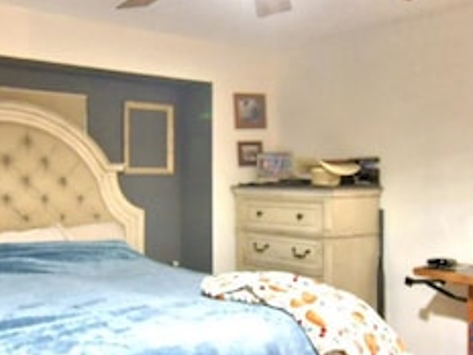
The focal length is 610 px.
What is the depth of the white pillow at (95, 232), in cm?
358.0
